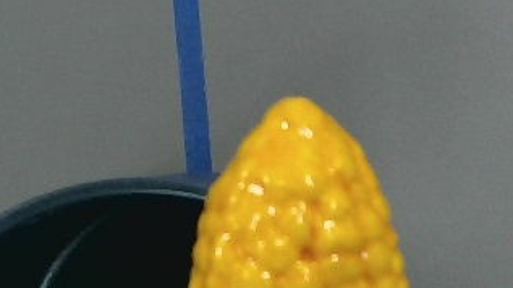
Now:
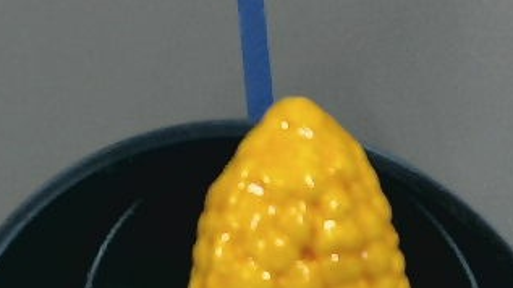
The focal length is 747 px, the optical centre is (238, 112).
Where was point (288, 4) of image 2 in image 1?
[225, 48]
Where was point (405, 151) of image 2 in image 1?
hidden
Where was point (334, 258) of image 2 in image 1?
moved
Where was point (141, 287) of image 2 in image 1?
out of view
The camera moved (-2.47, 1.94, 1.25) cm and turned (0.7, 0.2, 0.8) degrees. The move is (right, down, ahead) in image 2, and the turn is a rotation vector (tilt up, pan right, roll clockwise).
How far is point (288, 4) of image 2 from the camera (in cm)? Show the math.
Match in image 1: (225, 48)
Lens distortion: small
Without the rotation = (225, 48) rotated by (-0.7, -0.2, -0.8) degrees = (222, 57)
Shift in x = 222 - 288 = -66 px
Pixels from centre = 222 - 238 = -16 px
Depth = (focal length * move right - pixels from centre * move ahead) / shift = (747 * (-2.47) - (-16) * 1.25) / (-66) = (-1845.09 - (-20)) / (-66) = -1825.09 / (-66) = 27.7 cm
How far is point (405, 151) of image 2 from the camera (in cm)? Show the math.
Match in image 1: hidden, so can't triangulate
Depth ~ 27.0 cm
